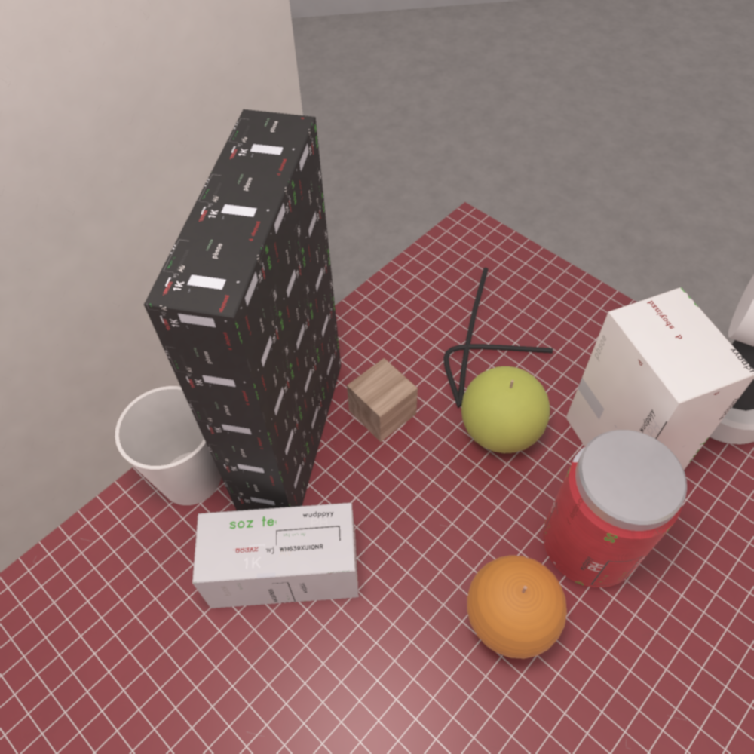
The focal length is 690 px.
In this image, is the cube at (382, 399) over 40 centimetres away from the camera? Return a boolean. true
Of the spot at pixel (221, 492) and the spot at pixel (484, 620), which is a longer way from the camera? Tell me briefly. The spot at pixel (221, 492) is further.
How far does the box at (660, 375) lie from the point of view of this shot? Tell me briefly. That's 52.3 centimetres.
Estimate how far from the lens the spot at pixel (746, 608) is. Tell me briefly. Its depth is about 58.7 centimetres.
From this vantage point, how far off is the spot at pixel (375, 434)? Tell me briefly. I'd say 68.3 centimetres.
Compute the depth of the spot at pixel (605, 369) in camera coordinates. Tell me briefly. It's about 59.4 centimetres away.
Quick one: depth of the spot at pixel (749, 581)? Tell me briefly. It's 60.0 centimetres away.
